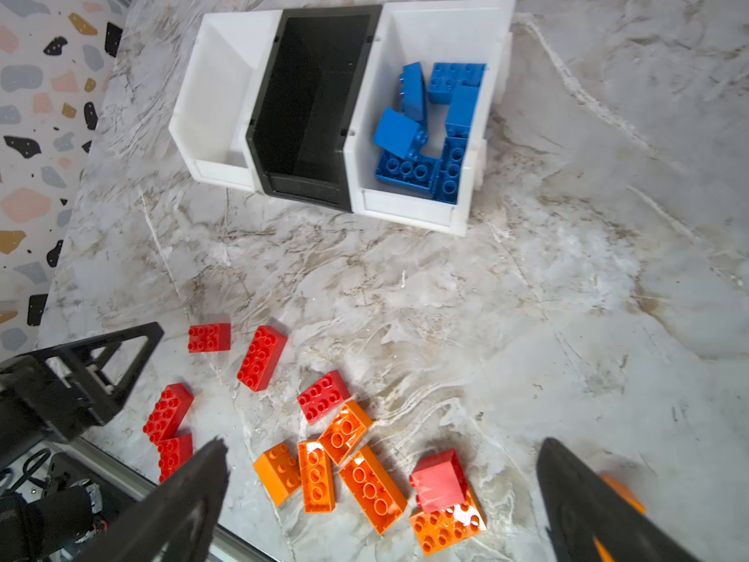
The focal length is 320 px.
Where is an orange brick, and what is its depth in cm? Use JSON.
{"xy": [375, 492], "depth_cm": 30.0}
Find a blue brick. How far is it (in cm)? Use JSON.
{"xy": [400, 136], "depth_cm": 30.1}
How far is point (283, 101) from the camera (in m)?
0.358
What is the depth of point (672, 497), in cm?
24.5
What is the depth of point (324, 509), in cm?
32.5
